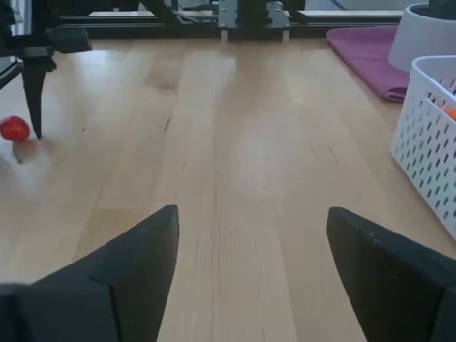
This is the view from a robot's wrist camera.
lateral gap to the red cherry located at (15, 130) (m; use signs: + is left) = 0.219
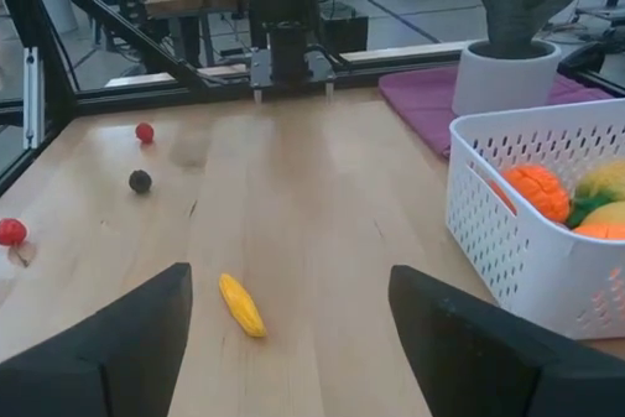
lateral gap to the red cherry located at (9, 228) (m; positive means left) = 0.241
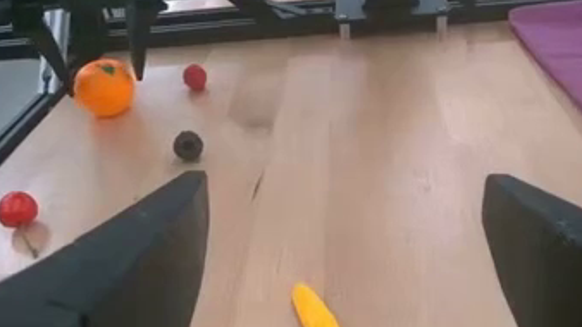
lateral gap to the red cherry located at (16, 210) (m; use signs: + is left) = 0.210
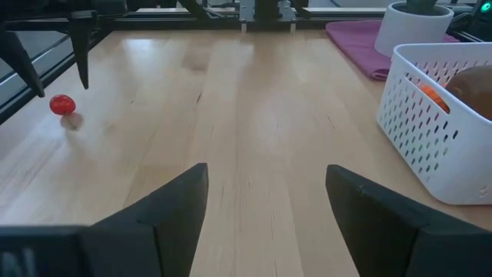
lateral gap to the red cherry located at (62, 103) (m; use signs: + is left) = 0.233
